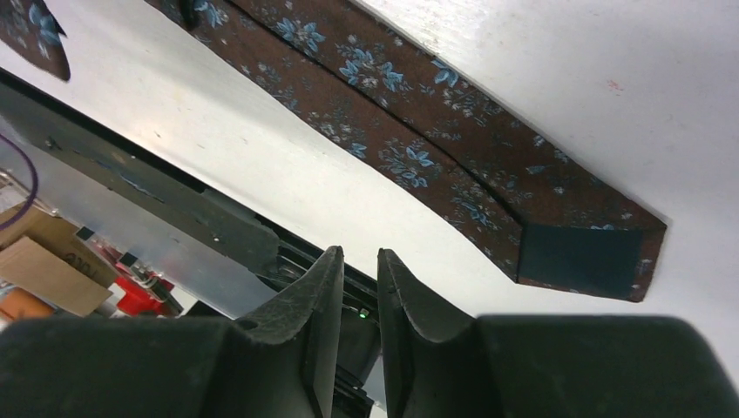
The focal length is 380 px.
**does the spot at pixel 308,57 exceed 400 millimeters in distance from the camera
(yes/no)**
no

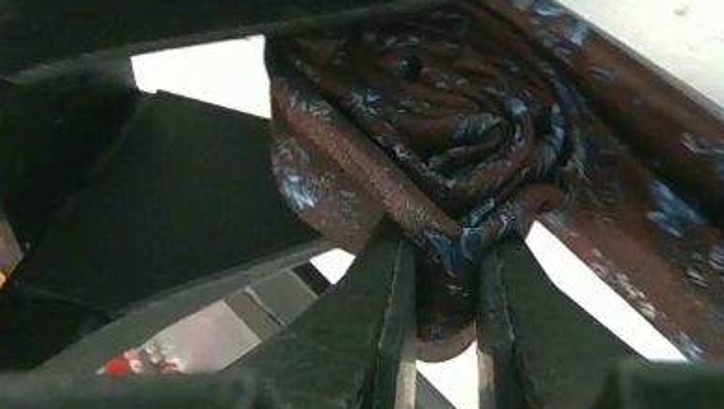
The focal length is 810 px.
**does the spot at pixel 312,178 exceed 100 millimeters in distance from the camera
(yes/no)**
yes

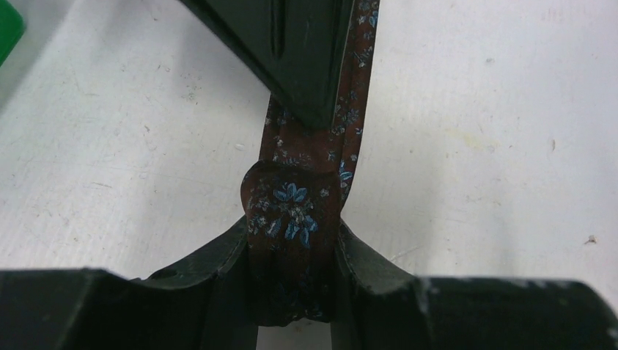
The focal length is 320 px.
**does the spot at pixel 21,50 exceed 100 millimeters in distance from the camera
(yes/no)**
yes

